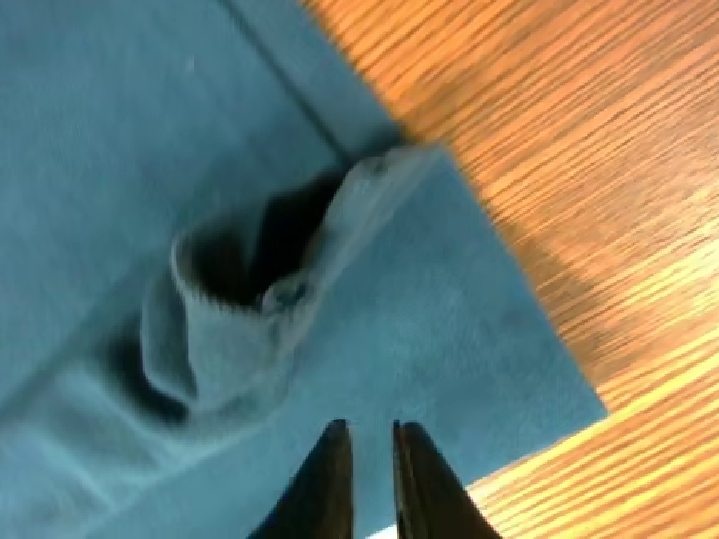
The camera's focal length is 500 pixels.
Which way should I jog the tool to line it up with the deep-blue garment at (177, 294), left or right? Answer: left
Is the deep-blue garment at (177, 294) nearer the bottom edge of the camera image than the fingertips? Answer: no
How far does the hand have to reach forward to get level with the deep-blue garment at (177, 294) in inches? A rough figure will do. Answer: 3 inches
